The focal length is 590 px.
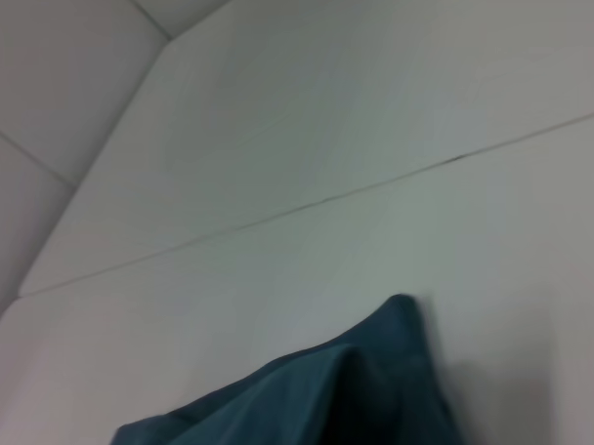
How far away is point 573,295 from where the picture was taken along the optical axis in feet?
0.916

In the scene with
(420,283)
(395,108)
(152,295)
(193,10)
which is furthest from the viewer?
(193,10)

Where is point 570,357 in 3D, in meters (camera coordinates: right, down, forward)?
(0.121, 0.060, 0.263)

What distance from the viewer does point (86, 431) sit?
506 millimetres

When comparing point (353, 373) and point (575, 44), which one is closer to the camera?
point (353, 373)

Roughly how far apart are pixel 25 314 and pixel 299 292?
51.9cm

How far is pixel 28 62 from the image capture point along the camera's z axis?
0.978 m

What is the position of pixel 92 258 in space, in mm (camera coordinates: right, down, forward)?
(-255, 45, 747)

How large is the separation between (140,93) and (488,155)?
845mm

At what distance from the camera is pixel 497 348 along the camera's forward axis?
0.947 ft

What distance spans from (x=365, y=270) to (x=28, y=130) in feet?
2.521

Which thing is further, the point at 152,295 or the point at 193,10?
the point at 193,10

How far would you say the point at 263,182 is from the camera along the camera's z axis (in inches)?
22.01

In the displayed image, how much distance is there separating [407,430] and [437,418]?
15mm

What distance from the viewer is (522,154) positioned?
0.357m

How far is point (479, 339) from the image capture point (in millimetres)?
299

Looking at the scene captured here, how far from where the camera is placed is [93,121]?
1.046 m

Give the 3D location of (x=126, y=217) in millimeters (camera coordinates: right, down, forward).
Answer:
(-215, -7, 752)

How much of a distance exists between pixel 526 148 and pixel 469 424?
0.564 feet

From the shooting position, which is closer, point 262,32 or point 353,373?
point 353,373

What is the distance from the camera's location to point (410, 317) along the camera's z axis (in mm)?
331

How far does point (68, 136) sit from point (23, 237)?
190mm

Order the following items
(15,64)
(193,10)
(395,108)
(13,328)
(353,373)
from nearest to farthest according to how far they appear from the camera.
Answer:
(353,373) → (395,108) → (13,328) → (15,64) → (193,10)
